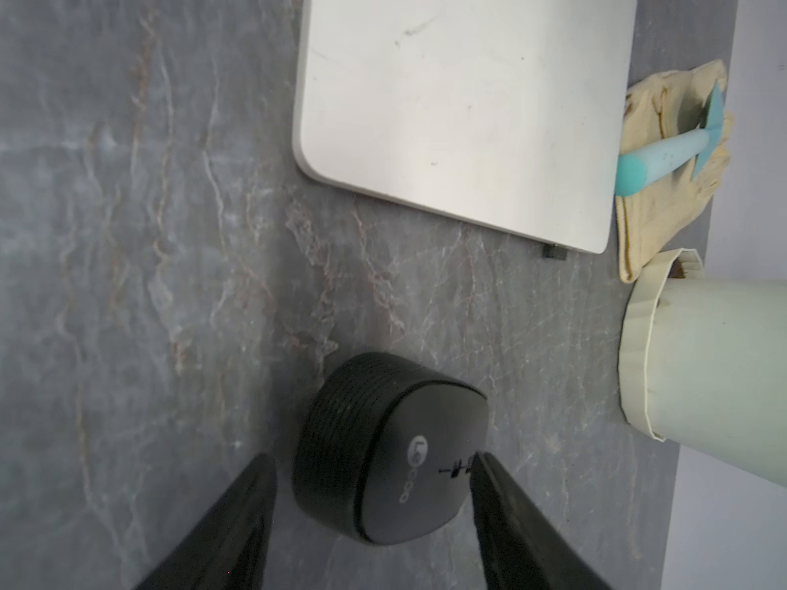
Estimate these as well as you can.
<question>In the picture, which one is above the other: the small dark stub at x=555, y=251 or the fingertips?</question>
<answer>the small dark stub at x=555, y=251</answer>
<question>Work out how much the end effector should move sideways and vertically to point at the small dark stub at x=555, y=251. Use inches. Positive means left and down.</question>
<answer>-4.2, -0.7</answer>
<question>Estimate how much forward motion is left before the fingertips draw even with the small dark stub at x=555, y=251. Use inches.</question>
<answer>4.8</answer>
